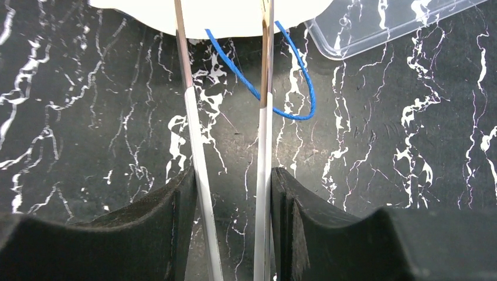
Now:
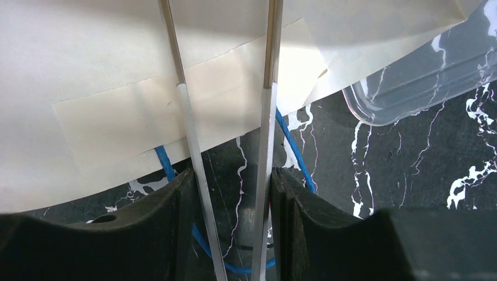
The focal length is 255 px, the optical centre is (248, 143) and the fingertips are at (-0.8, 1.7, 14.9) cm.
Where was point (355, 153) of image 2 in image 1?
[335, 86]
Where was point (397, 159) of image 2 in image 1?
[363, 91]
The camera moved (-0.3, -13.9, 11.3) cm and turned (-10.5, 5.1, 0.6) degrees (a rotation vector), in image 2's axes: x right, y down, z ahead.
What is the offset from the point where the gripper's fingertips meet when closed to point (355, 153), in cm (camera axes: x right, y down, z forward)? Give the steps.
Match in image 1: (335, 86)
Lens distortion: small
With the camera's turn undone = (335, 86) rotated by (10.5, -5.1, -0.6) degrees = (314, 36)
Shift in y = 36 − 153 = -117 px
Pixels from centre = 36 − 143 = -107 px
Depth = (focal length × move down − pixels from centre × move ahead) / shift = (255 × (-13.9) − (-107) × 11.3) / (-117) = (-3544.5 − (-1209.1)) / (-117) = -2335.4 / (-117) = 20.0 cm
Right of the camera = (x − centre x) × depth / focal length = (355 − 248) × 20.0 / 255 = 8.4 cm
Down from the camera = (y − centre y) × depth / focal length = (153 − 143) × 20.0 / 255 = 0.8 cm
Offset = (right, down, depth) − fingertips = (8.4, 0.8, 20.0) − (-0.8, 1.7, 14.9) = (9.2, -0.9, 5.1) cm
Between the fingers? no
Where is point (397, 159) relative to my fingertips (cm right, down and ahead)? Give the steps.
Match in image 1: (363, 91)
Lens distortion: small
With the camera's turn undone = (363, 91) rotated by (10.5, -5.1, -0.6) degrees = (341, 42)
Shift in y = 42 − 159 = -117 px
Pixels from centre = 42 − 143 = -101 px
Depth = (focal length × move down − pixels from centre × move ahead) / shift = (255 × (-13.9) − (-101) × 11.3) / (-117) = (-3544.5 − (-1141.3)) / (-117) = -2403.2 / (-117) = 20.5 cm
Right of the camera = (x − centre x) × depth / focal length = (397 − 248) × 20.5 / 255 = 12.0 cm
Down from the camera = (y − centre y) × depth / focal length = (159 − 143) × 20.5 / 255 = 1.3 cm
Offset = (right, down, depth) − fingertips = (12.0, 1.3, 20.5) − (-0.8, 1.7, 14.9) = (12.8, -0.4, 5.6) cm
Between the fingers? no
